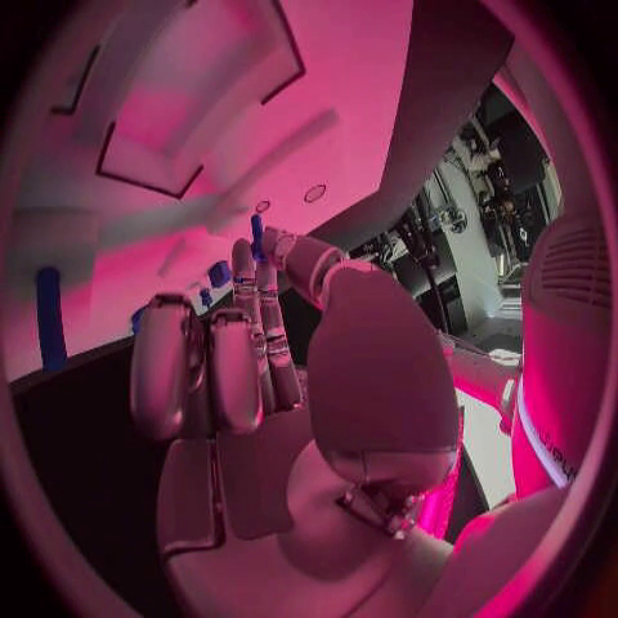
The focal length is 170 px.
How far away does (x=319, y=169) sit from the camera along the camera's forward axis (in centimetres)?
12.2

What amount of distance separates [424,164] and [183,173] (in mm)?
298

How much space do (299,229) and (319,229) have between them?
62mm

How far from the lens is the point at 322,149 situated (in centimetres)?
10.4

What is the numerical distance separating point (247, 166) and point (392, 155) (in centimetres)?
15.5

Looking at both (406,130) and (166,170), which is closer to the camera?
(166,170)

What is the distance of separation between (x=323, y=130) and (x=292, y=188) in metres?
0.046

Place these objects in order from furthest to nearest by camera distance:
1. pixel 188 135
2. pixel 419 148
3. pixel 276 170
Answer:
1. pixel 419 148
2. pixel 276 170
3. pixel 188 135

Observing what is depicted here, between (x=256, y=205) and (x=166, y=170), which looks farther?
(x=256, y=205)

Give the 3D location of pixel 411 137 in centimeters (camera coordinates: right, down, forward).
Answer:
(10.9, -14.0, 12.4)

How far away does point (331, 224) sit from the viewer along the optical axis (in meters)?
0.272

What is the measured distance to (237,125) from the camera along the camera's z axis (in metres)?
0.061

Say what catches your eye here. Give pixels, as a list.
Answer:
- small blue peg (255, 232)

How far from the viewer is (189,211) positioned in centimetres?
9.4

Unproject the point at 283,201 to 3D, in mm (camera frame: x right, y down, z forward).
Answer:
(-17, -73, 137)

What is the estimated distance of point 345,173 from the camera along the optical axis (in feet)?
0.480

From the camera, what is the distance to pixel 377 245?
139.9 centimetres

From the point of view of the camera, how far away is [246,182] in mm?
98
